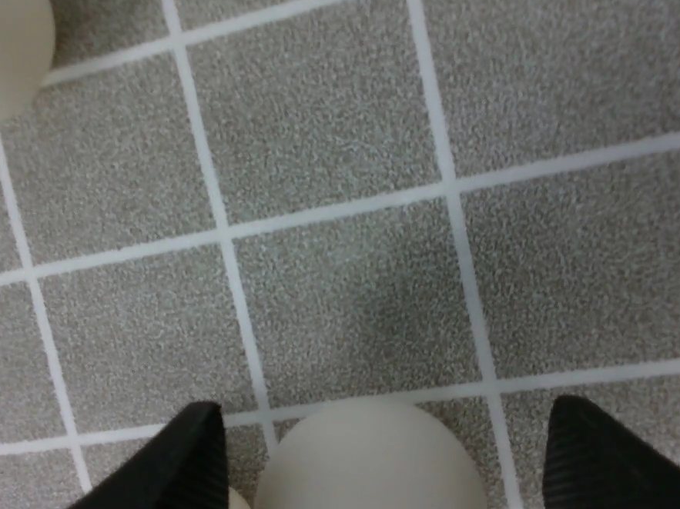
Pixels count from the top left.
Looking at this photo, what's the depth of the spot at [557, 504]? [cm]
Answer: I'd say 10.9 cm.
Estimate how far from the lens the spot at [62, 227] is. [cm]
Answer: 15.6 cm.
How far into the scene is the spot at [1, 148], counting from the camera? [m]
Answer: I'd say 0.157 m.
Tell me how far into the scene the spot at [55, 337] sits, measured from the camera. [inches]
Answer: About 6.3 in.
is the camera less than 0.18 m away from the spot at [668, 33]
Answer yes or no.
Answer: yes
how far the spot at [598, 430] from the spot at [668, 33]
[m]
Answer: Close to 0.070 m.
